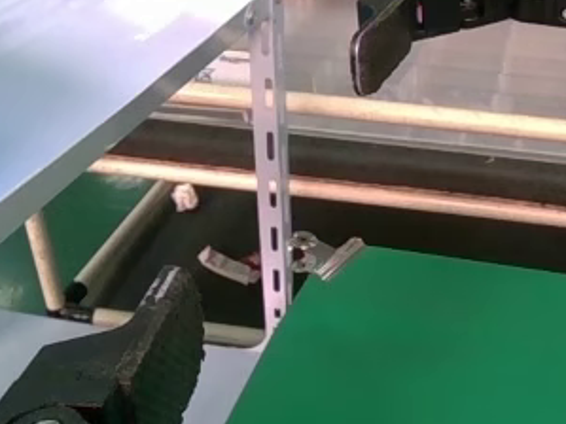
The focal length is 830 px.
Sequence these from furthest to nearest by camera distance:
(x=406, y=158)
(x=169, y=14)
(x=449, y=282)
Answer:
(x=406, y=158)
(x=449, y=282)
(x=169, y=14)

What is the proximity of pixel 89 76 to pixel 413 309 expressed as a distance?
0.368 m

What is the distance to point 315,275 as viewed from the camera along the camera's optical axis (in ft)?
2.598

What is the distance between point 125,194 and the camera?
7.783ft

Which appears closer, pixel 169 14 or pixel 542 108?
pixel 169 14

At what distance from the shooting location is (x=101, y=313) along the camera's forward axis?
1.413 meters

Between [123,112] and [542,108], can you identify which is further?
[542,108]

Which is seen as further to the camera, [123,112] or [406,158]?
[406,158]

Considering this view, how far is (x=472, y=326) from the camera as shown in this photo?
2.337 ft

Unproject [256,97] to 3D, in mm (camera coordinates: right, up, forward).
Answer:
(-18, 91, 679)

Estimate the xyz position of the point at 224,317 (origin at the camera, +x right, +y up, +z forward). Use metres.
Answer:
(-0.093, -0.178, 1.416)

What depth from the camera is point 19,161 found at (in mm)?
407

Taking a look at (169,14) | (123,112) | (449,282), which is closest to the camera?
(123,112)

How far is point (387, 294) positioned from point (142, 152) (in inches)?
19.60

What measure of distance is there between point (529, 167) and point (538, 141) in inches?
1.57

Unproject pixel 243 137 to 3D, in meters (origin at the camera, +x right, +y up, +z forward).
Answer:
(-0.048, 0.098, 1.127)

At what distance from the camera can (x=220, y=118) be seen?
3.756ft

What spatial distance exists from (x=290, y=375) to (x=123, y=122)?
29.2 cm

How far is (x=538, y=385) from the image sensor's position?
2.100ft

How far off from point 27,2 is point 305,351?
333 mm

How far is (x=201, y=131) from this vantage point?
113.9cm

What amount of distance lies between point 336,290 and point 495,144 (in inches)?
14.43

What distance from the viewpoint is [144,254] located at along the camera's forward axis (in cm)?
158.6
